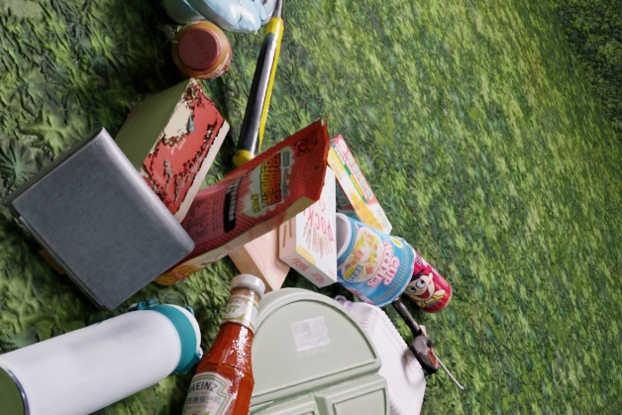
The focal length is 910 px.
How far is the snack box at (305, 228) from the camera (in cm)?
105.8
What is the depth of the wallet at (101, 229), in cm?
75.4
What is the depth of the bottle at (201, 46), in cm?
93.2
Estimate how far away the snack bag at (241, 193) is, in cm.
82.0
